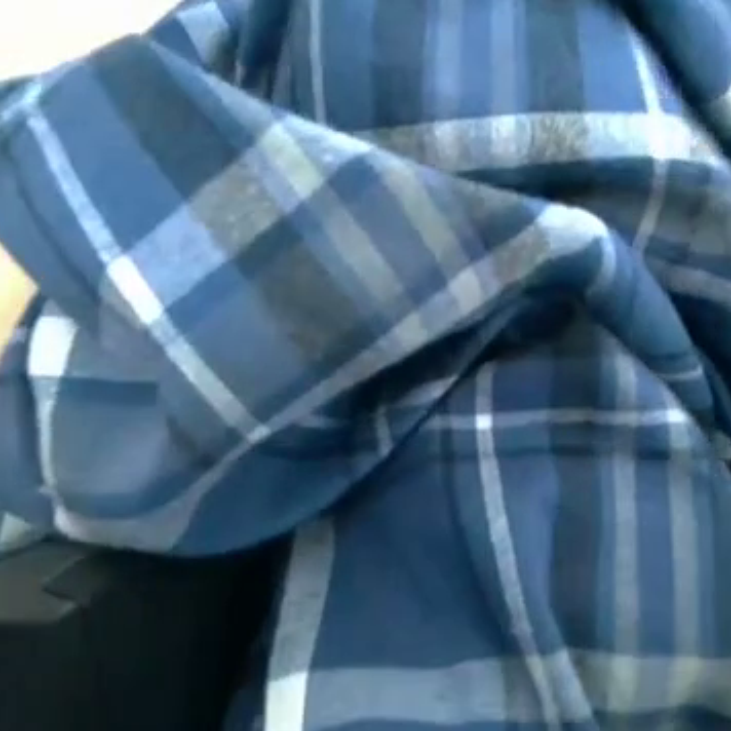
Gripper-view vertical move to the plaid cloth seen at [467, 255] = up
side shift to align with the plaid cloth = 0.009 meters left
